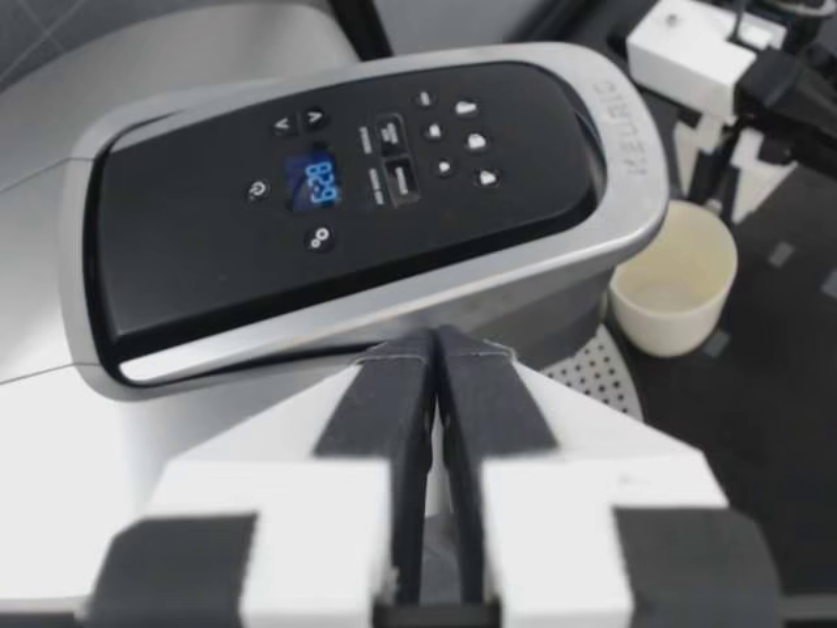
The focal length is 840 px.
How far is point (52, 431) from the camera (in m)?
0.267
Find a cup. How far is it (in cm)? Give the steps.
Pixel: (670, 291)
Edge pixels: (630, 341), (725, 225)
Size in pixels = √((725 − 630)² + (341 − 225)²) = 150 px
Actual size ≈ 9.4 cm
Depth = focal length × actual size / size in pixels = 840 × 9.4 / 150 = 52.6 cm
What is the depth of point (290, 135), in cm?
29.5
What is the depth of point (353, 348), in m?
0.278
